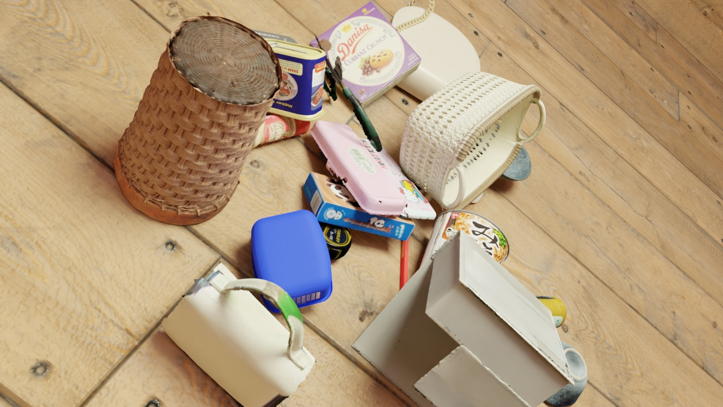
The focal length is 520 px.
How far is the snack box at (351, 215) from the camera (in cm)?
75.7
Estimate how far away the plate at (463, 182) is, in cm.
95.2
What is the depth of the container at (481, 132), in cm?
85.1
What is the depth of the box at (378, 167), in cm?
79.0
